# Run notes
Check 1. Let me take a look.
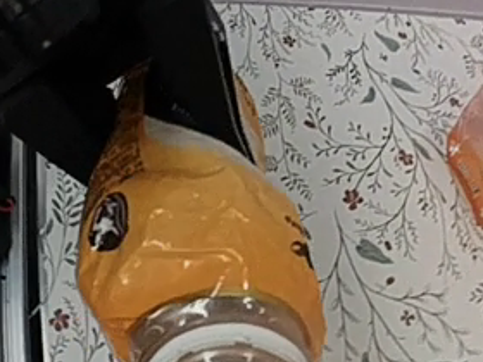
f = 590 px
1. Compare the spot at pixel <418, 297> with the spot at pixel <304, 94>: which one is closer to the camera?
the spot at pixel <418, 297>
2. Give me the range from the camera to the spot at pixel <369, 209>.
48.4 centimetres
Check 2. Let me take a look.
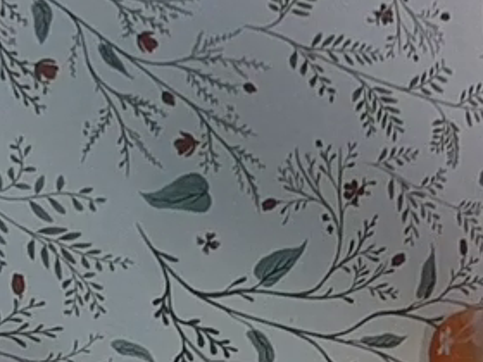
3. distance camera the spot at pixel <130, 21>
28.7 centimetres
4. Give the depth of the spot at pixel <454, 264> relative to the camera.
33.7 centimetres
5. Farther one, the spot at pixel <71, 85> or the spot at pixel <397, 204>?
the spot at pixel <397, 204>
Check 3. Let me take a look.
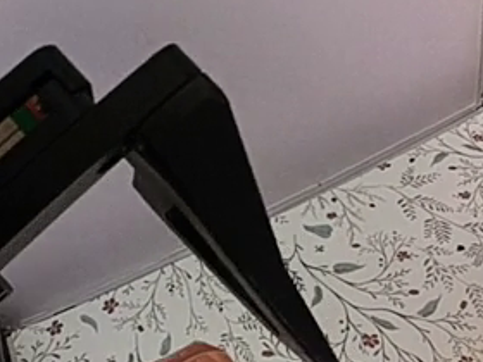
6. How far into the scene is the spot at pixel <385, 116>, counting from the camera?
74.4 centimetres
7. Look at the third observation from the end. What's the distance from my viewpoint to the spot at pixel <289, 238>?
12.8 centimetres
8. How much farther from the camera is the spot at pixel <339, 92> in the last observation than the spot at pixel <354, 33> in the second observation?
35.0 centimetres
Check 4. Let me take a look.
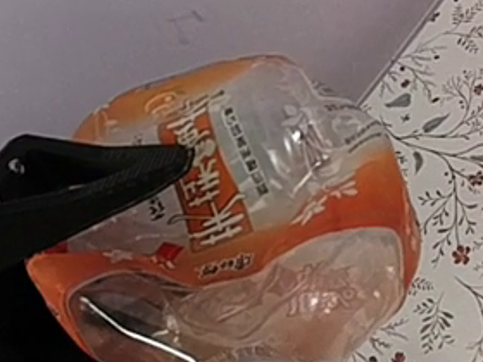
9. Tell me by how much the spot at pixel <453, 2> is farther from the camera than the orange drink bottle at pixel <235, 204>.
49.2 centimetres
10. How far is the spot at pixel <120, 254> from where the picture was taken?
15.9 centimetres
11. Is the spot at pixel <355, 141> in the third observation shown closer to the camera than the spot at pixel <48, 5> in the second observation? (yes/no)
no
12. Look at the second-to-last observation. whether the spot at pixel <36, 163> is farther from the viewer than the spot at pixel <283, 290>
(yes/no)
no
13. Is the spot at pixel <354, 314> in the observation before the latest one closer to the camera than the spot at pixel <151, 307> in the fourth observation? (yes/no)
no
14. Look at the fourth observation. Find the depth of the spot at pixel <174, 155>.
17.4 centimetres
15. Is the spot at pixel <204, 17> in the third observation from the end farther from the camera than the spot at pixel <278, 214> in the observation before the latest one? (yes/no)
no
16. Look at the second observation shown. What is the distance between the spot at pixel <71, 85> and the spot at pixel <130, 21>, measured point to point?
4.6 centimetres
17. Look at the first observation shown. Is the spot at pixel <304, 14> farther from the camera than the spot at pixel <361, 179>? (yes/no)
yes
